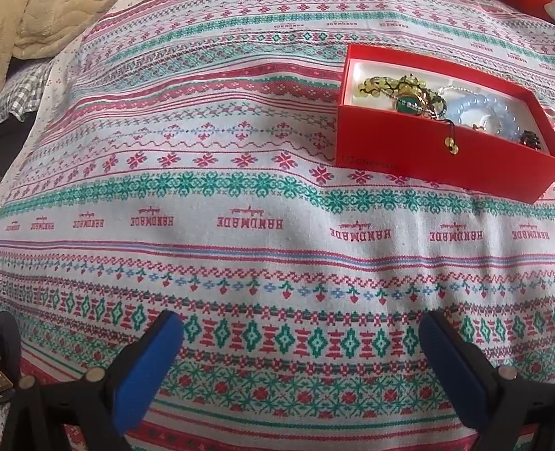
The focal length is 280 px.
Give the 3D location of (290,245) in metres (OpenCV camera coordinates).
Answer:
(0.008, 0.012, 0.164)

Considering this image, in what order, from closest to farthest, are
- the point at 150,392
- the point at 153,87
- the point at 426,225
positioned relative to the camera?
the point at 150,392
the point at 426,225
the point at 153,87

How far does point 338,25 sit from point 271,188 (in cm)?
28.3

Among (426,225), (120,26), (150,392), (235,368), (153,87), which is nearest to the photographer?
(150,392)

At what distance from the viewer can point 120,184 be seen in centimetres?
18.9

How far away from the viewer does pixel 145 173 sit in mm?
187

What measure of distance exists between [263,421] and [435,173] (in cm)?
19.1

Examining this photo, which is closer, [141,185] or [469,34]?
[141,185]

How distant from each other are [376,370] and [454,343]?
6.6cm

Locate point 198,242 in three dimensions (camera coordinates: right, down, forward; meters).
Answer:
(-0.049, 0.010, 0.171)

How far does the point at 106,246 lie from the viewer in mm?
182

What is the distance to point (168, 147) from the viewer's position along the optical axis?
0.203 meters

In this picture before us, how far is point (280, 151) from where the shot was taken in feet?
0.636

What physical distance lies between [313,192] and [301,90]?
0.375 ft

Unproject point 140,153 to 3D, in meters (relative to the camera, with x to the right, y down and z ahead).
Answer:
(-0.109, -0.057, 0.199)

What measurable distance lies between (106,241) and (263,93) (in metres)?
0.181

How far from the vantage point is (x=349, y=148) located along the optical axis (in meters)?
0.183

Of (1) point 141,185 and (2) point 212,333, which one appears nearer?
(2) point 212,333

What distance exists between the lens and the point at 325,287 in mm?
153

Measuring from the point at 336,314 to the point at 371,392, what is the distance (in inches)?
1.89

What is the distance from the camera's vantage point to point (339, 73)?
24.8 cm

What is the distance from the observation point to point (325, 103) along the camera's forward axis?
0.238 meters

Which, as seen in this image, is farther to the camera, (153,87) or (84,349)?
(153,87)
